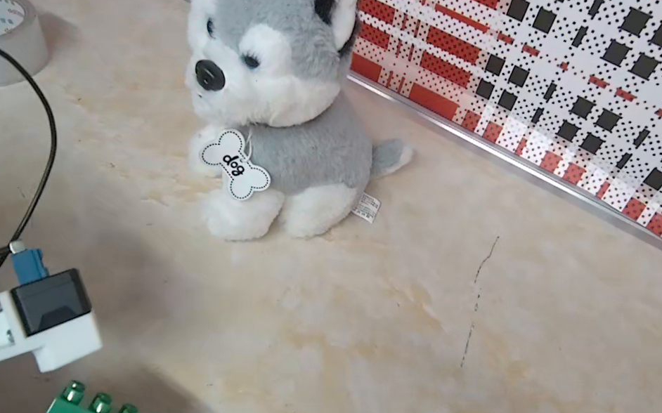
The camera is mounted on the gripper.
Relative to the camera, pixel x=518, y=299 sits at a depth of 17.4 in.
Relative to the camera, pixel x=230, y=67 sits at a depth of 12.4 in.
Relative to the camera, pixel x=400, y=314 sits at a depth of 16.2 in.
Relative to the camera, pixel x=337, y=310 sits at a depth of 16.0 in.
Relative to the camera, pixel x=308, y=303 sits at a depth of 16.0 in.
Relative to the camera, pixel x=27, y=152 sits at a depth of 18.3 in.
